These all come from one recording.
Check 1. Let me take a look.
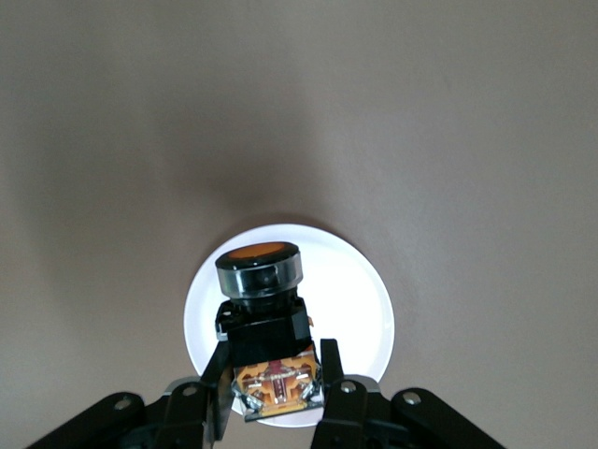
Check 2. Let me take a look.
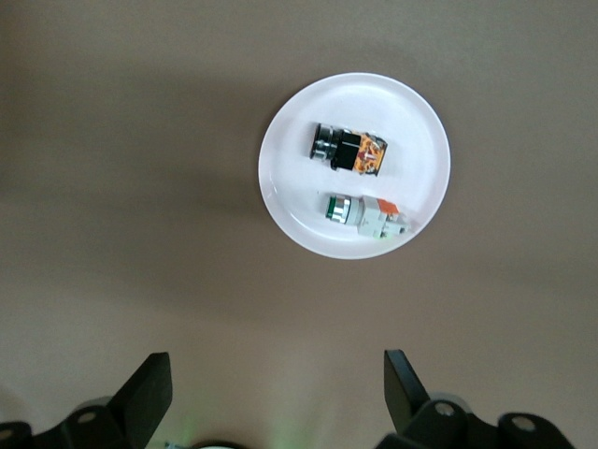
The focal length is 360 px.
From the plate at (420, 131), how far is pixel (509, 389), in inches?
around 14.5 inches
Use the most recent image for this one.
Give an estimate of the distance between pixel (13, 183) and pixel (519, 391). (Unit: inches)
around 26.1 inches
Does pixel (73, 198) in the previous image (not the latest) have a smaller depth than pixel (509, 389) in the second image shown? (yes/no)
yes
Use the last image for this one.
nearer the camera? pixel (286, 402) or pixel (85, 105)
pixel (85, 105)
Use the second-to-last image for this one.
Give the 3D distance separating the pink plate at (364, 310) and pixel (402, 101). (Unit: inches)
around 7.2 inches
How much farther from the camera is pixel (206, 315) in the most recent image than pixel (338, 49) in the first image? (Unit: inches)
5.8 inches
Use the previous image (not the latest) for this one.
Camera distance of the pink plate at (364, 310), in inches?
around 12.7 inches
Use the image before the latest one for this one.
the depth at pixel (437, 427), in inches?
around 3.7 inches
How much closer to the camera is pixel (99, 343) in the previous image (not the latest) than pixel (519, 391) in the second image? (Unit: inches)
5.0 inches
